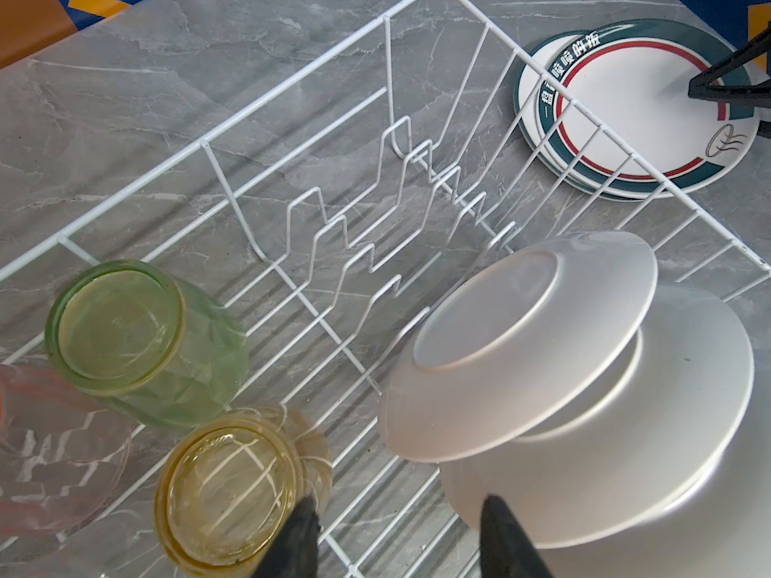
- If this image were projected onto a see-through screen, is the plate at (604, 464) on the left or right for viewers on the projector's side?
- Right
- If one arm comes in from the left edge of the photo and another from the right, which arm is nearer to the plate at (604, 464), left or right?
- Right
